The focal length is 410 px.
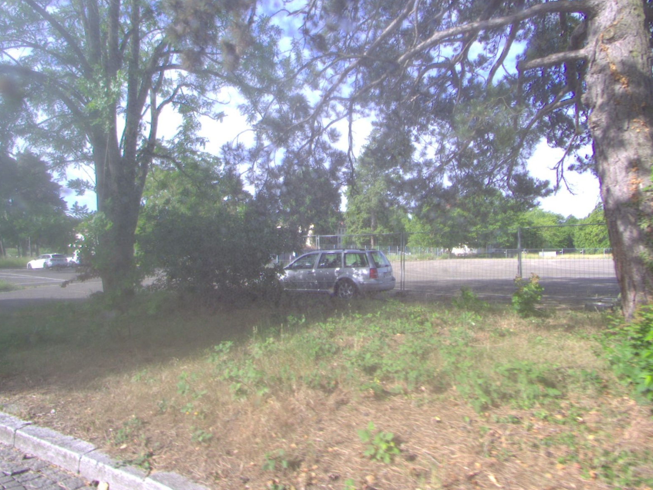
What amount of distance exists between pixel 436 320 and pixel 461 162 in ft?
22.4

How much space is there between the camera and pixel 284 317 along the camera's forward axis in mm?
7697

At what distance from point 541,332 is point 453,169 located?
7.55 metres

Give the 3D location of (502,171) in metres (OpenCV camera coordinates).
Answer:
(4.87, -1.96, 11.56)

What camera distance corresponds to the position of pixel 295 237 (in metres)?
9.50

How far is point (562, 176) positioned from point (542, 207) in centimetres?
243

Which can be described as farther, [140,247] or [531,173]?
[531,173]

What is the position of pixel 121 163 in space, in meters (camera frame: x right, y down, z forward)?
(-3.76, -1.44, 7.51)

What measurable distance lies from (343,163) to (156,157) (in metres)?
4.79

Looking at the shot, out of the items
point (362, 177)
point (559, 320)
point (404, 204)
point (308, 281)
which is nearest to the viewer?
point (559, 320)

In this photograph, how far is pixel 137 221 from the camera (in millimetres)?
9112

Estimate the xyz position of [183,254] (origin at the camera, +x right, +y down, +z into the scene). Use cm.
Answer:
(-287, 19, 820)

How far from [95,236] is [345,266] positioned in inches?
299

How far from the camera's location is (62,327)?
21.6 ft

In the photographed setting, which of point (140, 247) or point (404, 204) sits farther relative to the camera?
point (404, 204)

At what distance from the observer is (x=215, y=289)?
946 centimetres

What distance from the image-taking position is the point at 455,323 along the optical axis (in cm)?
667

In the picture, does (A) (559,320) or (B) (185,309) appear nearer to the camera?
(A) (559,320)

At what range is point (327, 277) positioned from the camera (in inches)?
459

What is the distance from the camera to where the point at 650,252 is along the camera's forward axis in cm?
463

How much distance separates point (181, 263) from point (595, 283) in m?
17.7

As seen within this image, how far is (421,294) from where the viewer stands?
13538mm

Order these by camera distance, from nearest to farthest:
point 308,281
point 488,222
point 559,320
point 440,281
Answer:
1. point 559,320
2. point 308,281
3. point 488,222
4. point 440,281
